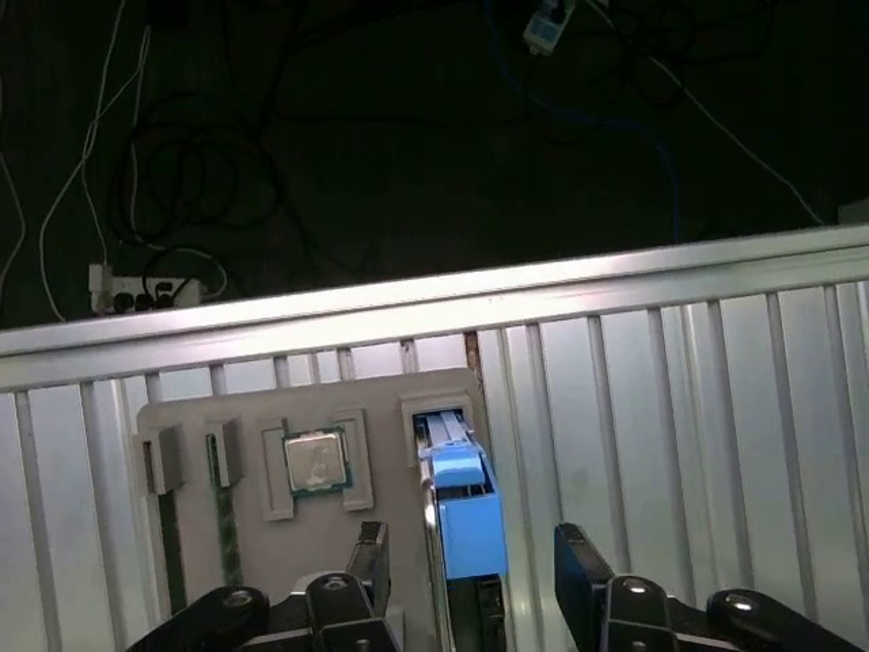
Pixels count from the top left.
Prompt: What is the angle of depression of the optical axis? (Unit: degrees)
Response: approximately 87°

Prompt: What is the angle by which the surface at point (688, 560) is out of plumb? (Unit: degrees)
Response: approximately 90°

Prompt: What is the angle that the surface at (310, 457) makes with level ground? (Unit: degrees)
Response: approximately 2°

